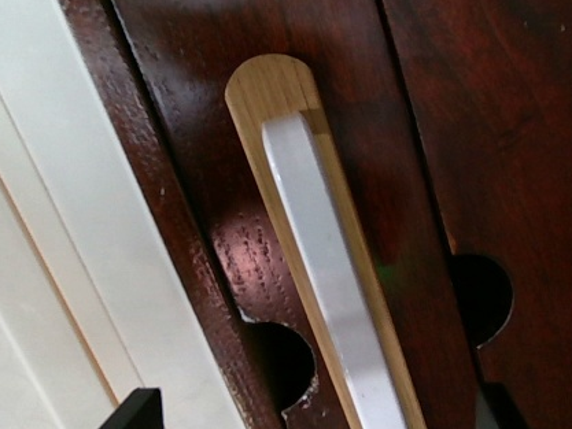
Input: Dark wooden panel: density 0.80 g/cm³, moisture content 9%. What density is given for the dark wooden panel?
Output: 0.80 g/cm³
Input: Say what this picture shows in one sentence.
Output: A close view of a dark reddish-brown wooden surface with a light wooden strip carrying a pale bar, beside some white panels.
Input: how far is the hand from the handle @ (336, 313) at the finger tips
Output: The gap is 1.7 cm.
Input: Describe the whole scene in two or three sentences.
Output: A glossy dark wooden surface fills most of the view, with seams running across it and two rounded dark cutouts near the bottom. A light wooden strip with a rounded end lies diagonally across it, with a long pale bar on top. White panels cover the left side, and small black parts poke in at the bottom edge.
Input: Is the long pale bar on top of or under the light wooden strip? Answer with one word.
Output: On
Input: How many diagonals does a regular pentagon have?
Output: Five diagonals
